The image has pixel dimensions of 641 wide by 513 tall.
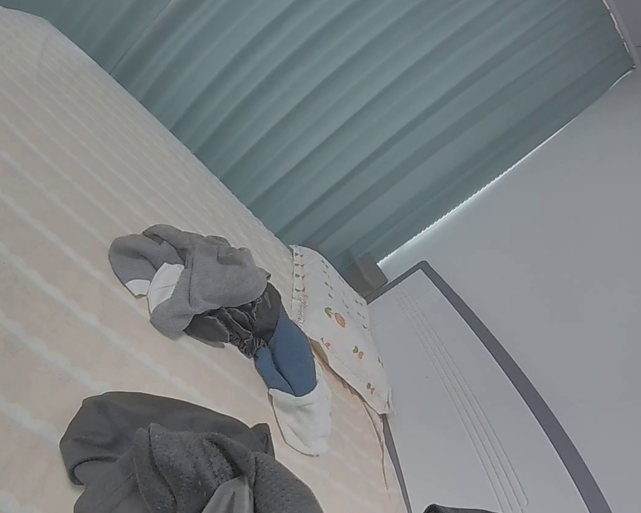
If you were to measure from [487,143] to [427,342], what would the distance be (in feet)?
3.923

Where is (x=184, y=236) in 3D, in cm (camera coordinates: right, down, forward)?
(-23.4, -4.0, 52.1)

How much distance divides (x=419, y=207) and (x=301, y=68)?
93.1 cm

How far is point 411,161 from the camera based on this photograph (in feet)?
5.470

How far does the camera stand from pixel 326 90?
4.861 feet

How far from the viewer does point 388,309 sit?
138.7 centimetres

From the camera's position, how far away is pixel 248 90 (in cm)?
143.4

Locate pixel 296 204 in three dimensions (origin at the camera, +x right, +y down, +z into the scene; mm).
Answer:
(-121, -275, 1692)

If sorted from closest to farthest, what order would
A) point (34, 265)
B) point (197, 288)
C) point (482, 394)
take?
1. point (34, 265)
2. point (197, 288)
3. point (482, 394)

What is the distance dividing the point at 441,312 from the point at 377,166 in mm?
834

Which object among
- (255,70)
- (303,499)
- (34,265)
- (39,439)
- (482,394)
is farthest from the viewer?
(255,70)

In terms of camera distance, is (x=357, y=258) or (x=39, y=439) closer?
(x=39, y=439)

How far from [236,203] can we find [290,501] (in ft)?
4.068

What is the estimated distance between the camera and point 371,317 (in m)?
1.420

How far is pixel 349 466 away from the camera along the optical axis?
0.605 meters

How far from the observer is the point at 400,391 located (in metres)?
0.989

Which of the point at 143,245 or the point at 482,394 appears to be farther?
the point at 482,394

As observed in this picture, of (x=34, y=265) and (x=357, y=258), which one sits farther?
(x=357, y=258)

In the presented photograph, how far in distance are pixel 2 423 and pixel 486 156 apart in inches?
80.65

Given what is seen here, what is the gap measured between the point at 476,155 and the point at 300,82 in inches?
38.56

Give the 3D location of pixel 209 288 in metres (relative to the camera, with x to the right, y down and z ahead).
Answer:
(-0.165, 0.045, 0.454)

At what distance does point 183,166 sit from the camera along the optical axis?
995 millimetres

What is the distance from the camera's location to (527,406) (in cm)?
70.3
